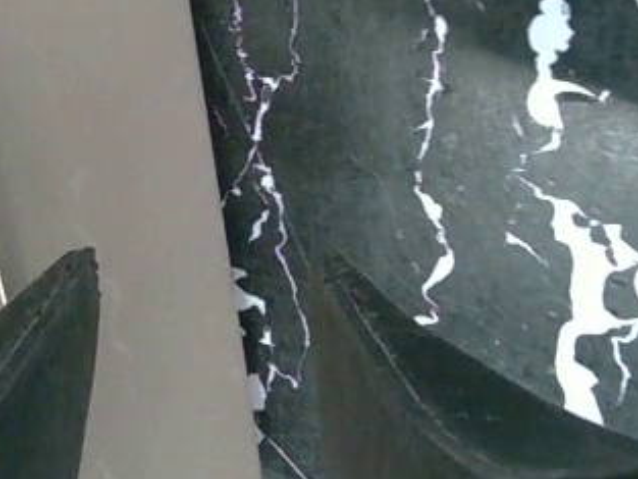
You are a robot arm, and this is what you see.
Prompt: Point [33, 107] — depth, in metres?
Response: 0.157 m

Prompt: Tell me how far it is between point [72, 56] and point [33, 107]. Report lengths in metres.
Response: 0.015 m

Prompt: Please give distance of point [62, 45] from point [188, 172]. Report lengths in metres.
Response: 0.057 m

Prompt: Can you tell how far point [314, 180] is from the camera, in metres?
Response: 0.229 m

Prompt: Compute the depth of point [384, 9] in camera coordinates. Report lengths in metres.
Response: 0.199 m

